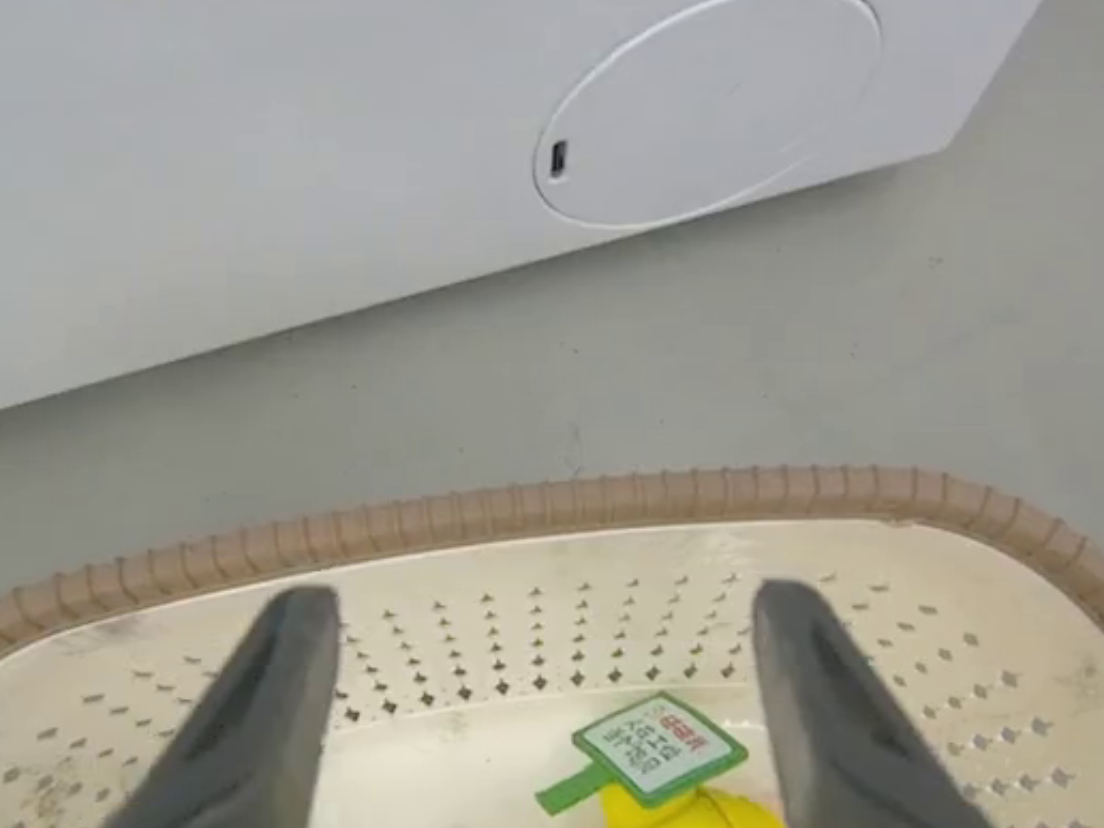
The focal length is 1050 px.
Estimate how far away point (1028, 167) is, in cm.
43.2
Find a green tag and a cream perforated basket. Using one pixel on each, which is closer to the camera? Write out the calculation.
Green tag: at (657, 747), depth ≈ 31.9 cm
Cream perforated basket: at (544, 598), depth ≈ 26.1 cm
Depths: 26.1 < 31.9
Closer: cream perforated basket
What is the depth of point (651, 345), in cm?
40.9
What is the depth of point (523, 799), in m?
0.35
